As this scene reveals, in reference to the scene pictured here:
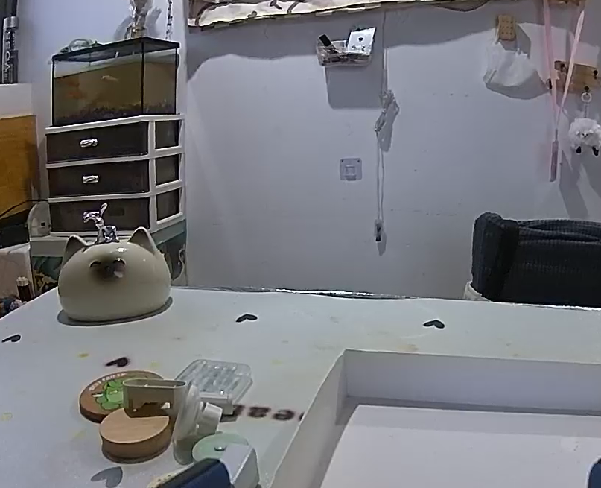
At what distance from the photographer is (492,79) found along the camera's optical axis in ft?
4.035

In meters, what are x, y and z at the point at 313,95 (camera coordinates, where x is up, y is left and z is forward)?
(0.372, -0.022, 1.365)

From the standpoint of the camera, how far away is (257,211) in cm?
147.7

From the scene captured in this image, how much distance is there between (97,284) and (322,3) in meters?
0.879

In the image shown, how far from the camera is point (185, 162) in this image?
150.0 centimetres

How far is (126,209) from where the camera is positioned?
4.356 feet

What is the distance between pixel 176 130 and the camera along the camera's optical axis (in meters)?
1.440

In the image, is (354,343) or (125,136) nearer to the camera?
(354,343)

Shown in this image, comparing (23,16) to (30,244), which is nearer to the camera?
(30,244)

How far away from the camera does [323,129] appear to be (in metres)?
1.380

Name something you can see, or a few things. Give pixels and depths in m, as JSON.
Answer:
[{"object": "empty white tray", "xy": [495, 379], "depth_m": 0.481}]

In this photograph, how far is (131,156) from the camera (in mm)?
1299

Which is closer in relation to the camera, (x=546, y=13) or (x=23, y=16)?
(x=546, y=13)

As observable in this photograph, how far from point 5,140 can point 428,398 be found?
148.2 cm

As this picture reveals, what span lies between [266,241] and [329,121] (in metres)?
0.358

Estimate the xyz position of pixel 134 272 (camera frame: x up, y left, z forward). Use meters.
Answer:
(-0.034, 0.236, 0.762)

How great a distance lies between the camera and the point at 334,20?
1.297m

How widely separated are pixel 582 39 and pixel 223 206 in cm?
100.5
